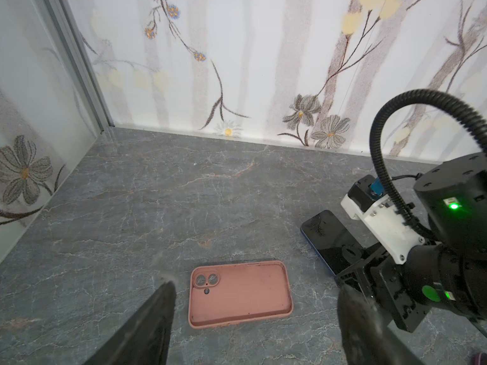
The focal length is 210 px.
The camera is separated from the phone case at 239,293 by 31.9 cm.
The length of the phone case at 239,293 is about 15.3 cm.
